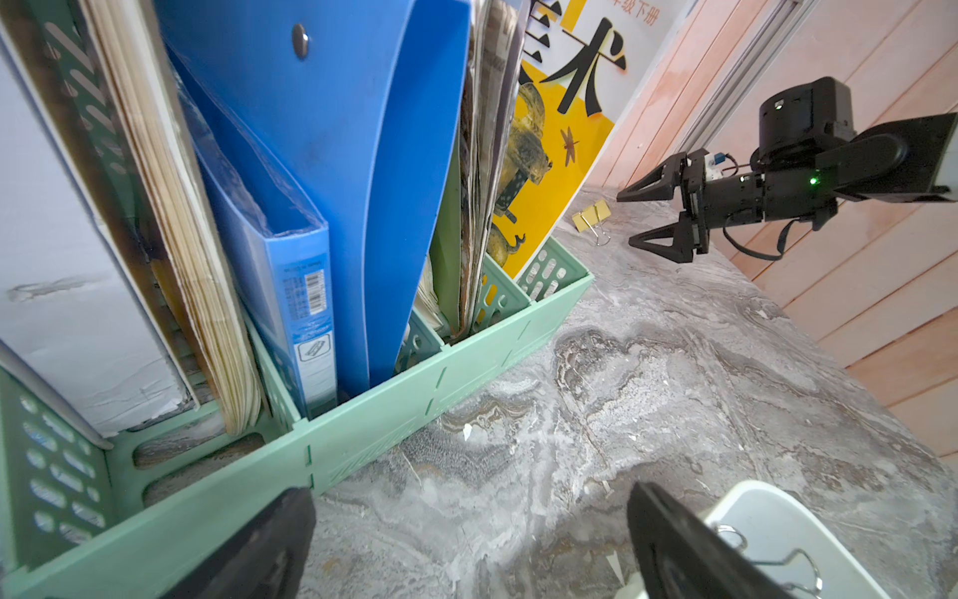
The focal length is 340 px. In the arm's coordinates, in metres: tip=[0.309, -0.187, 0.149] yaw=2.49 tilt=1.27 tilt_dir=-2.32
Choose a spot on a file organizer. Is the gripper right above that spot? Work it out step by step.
File organizer: at (147, 545)
Going straight down, the gripper lands at: (401, 579)
Offset right in the picture ~ -0.099 m
Offset up in the picture ~ -0.004 m
Picture right, in the arm's axes = (cos(yaw), sin(yaw)) = (cos(2.49), sin(2.49)) = (-0.795, 0.606)
Picture up, in the arm's axes = (-sin(yaw), cos(yaw)) = (-0.606, -0.795)
Move = offset right * picture right + offset up * picture up = -0.099 * (-0.795, 0.606) + (-0.004) * (-0.606, -0.795) = (0.081, -0.057) m
New position = tip + move = (0.309, -0.187) + (0.081, -0.057) = (0.390, -0.244) m
Length of the move = sqrt(0.081**2 + (-0.057)**2) = 0.099 m
Lined up (within 0.02 m)? 0.099 >= 0.02, so no
